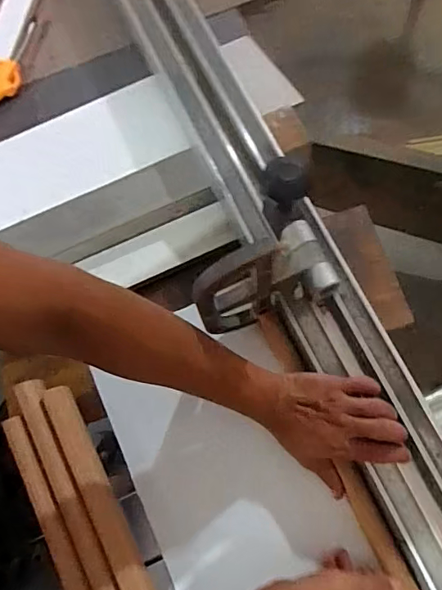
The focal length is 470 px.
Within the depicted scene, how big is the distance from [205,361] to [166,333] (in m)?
0.051

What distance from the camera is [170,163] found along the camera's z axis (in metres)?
0.658

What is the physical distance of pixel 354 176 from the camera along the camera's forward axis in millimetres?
1129

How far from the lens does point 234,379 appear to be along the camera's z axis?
0.444 meters

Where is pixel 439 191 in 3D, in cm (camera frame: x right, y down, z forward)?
(51.6, -24.2, 111.3)

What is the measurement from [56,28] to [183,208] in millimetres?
378

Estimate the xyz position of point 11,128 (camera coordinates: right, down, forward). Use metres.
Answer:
(-0.305, -0.241, 0.723)

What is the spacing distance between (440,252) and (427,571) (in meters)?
1.123

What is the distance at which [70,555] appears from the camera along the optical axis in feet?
1.554

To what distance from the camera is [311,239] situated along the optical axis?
0.488 m

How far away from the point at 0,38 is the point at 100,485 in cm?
75.8

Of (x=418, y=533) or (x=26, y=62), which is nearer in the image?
(x=418, y=533)

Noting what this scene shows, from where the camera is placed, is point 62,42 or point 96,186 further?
point 62,42

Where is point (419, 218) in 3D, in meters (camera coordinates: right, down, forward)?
(0.513, -0.193, 1.215)

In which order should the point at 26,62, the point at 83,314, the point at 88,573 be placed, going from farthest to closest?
the point at 26,62 > the point at 88,573 > the point at 83,314

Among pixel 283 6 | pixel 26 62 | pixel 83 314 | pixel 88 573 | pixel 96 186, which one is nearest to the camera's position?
pixel 83 314

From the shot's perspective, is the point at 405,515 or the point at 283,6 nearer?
the point at 405,515

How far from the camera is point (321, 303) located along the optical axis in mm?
512

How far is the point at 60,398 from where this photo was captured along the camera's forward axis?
0.529 m

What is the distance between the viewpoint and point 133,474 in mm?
512

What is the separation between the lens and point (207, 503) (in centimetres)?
50.2

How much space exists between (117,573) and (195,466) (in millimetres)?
133

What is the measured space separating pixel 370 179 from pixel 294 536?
886 millimetres
